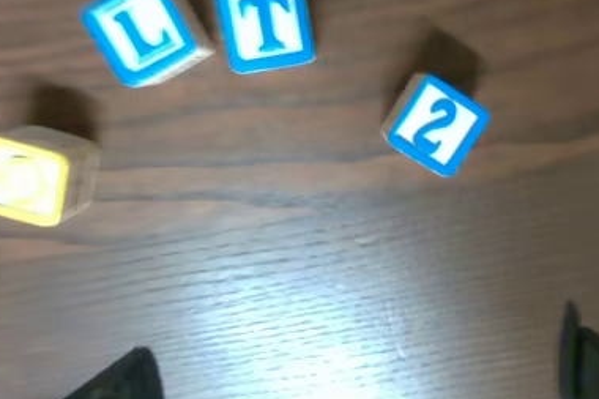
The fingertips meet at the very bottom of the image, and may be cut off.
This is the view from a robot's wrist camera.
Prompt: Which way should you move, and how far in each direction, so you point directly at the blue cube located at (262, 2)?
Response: 31 millimetres to the left, 58 millimetres up

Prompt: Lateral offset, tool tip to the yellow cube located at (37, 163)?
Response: 116 millimetres to the left

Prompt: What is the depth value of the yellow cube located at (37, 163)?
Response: 188 millimetres

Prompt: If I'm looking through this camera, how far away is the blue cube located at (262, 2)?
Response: 178 millimetres

